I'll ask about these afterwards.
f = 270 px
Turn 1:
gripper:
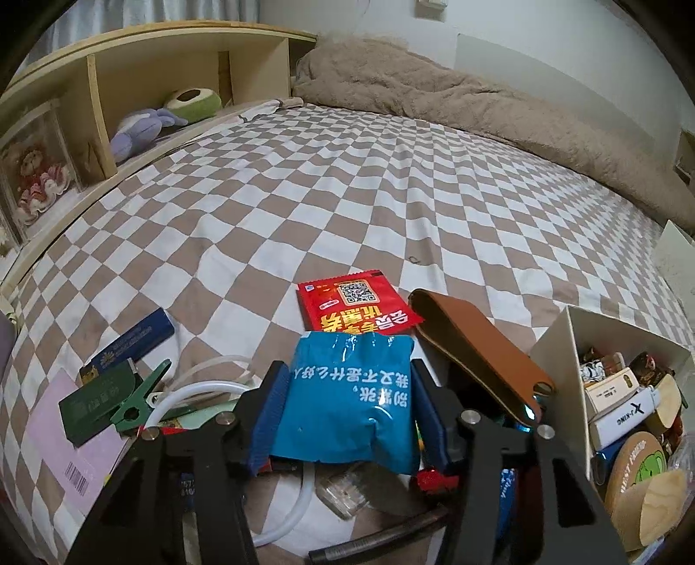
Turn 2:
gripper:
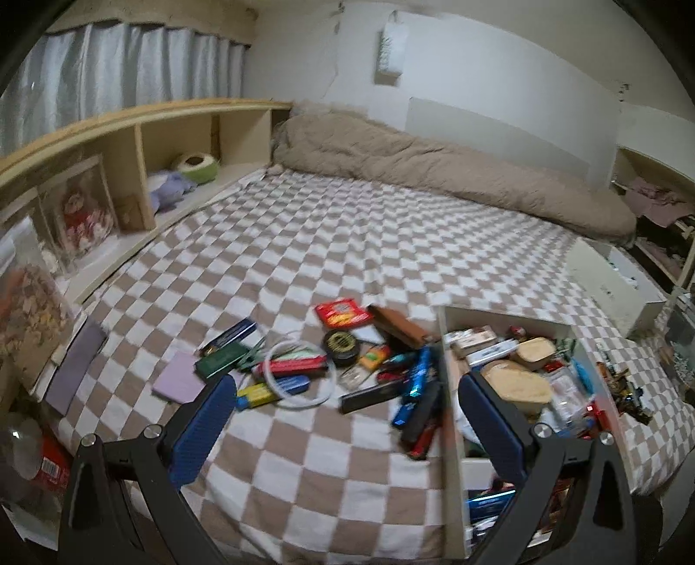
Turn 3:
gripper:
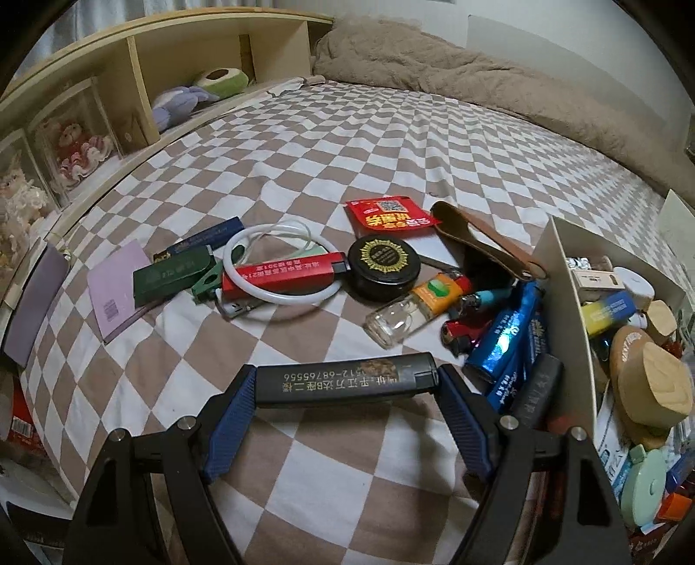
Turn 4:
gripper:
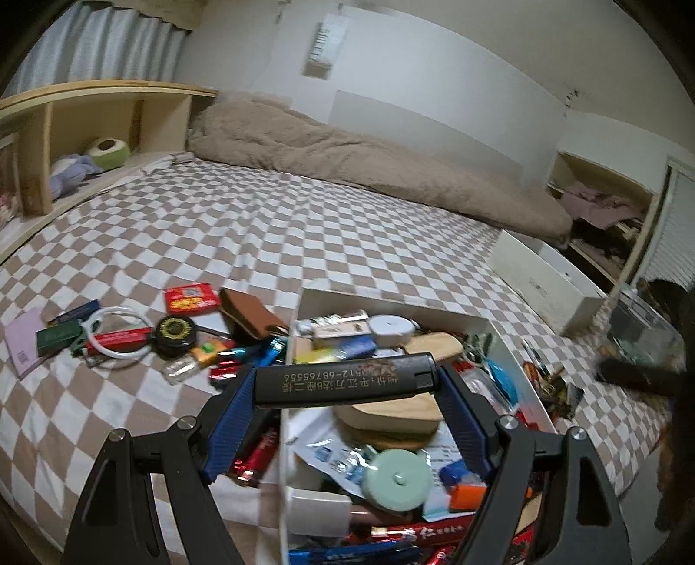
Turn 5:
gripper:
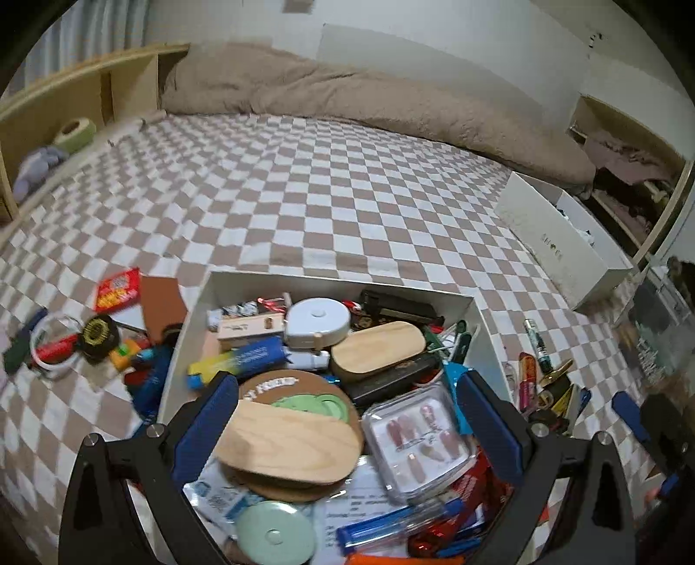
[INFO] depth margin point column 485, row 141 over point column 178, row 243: 456 mm
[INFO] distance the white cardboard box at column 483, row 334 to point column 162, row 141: 801 mm
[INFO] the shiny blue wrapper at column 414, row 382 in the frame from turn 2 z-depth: 286 mm
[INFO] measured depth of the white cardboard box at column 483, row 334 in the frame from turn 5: 237 mm
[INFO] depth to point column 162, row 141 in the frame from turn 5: 489 mm
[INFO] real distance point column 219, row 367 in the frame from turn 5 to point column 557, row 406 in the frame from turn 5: 363 mm
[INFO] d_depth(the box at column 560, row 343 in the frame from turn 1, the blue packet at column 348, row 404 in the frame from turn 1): 28 mm
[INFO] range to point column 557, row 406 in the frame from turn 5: 228 mm
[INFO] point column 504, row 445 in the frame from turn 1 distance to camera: 60 mm
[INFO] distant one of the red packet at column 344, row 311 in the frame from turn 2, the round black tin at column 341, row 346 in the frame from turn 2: the red packet
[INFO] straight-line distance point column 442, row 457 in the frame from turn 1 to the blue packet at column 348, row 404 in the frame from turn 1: 39 mm
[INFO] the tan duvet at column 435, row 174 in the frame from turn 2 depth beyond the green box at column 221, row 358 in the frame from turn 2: 689 mm
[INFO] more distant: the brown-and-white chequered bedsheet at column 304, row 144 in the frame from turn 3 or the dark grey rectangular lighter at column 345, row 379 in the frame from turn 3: the brown-and-white chequered bedsheet
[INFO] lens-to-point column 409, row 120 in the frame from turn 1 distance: 641 mm
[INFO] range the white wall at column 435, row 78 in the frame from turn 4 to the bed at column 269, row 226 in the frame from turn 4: 1200 mm
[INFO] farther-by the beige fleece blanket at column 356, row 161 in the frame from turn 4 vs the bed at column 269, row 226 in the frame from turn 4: 432 mm
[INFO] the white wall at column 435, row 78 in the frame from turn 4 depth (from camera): 942 mm
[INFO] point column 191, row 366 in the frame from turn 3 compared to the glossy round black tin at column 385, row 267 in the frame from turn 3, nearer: point column 191, row 366 in the frame from turn 3
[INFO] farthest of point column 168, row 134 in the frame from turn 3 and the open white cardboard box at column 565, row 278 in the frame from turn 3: point column 168, row 134 in the frame from turn 3
